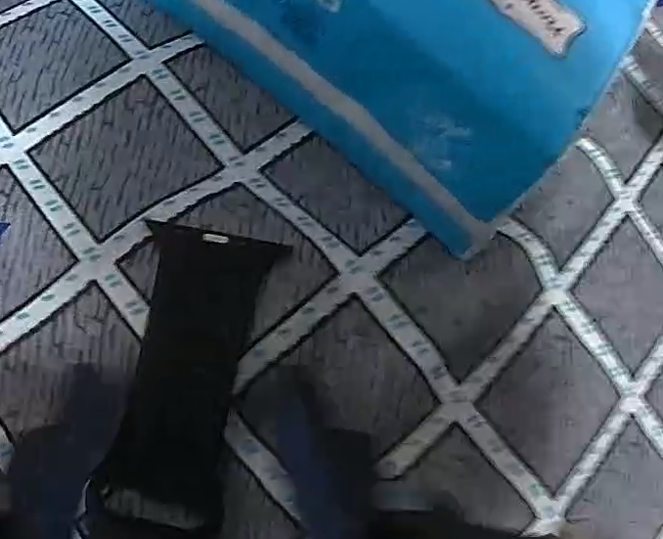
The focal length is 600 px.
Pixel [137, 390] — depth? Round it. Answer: 11 cm
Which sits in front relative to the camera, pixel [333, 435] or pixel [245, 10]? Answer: pixel [333, 435]
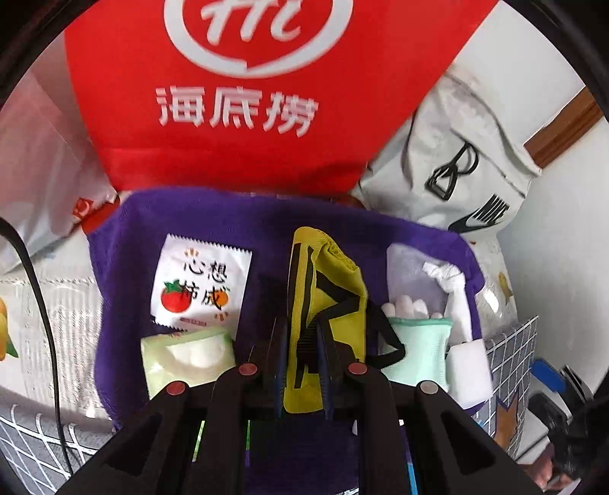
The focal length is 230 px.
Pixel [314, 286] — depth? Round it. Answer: 13 cm
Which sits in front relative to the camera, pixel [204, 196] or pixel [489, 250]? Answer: pixel [204, 196]
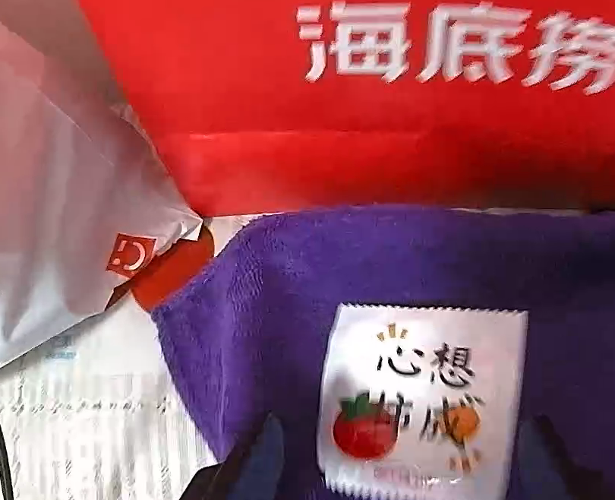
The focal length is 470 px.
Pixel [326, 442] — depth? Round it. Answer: 14 cm
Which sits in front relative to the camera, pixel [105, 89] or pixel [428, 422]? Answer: pixel [428, 422]
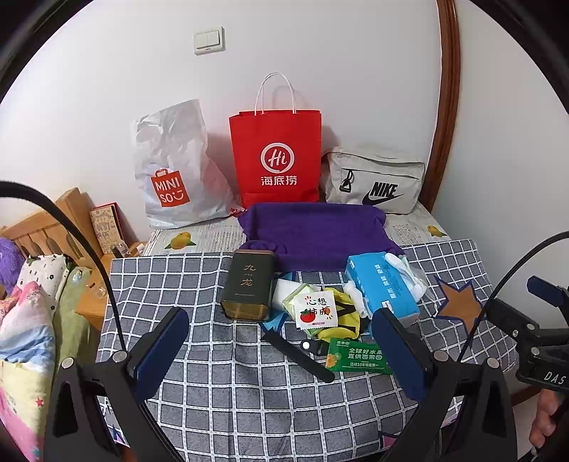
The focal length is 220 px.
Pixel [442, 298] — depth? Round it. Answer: 37 cm
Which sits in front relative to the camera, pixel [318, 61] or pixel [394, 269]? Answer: pixel [394, 269]
